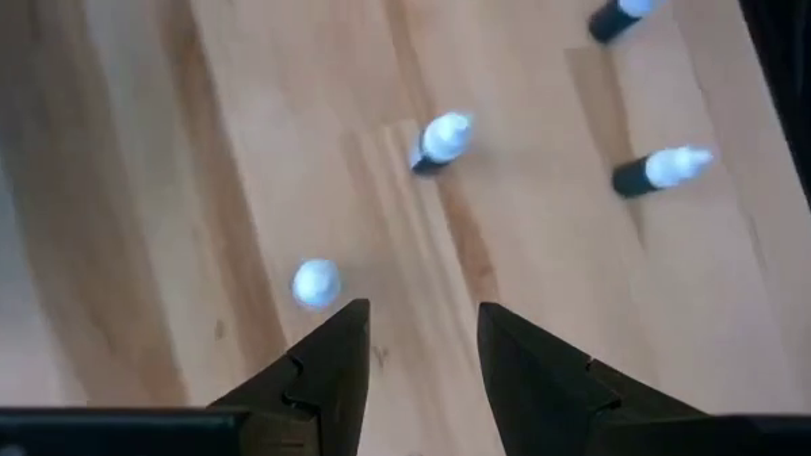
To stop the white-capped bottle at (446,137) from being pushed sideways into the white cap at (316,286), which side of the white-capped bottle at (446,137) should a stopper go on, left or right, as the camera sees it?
left
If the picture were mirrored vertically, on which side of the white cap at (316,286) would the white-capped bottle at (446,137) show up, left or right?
right
